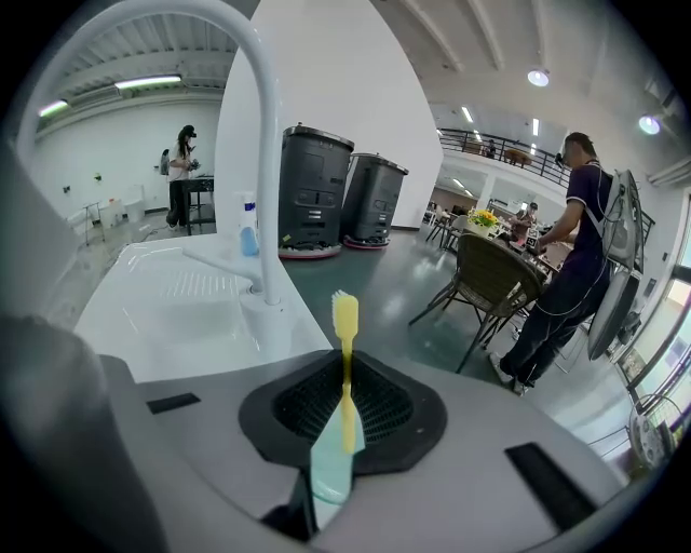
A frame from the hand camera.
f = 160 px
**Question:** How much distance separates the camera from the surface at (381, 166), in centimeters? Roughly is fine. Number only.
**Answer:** 147

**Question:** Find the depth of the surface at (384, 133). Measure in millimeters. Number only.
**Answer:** 1844

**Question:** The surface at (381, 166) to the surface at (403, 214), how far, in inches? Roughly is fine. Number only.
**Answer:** 70

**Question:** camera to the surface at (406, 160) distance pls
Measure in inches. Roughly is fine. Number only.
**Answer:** 93

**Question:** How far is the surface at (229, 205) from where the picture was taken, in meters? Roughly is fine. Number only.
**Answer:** 0.80

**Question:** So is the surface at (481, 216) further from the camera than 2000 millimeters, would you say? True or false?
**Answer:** false

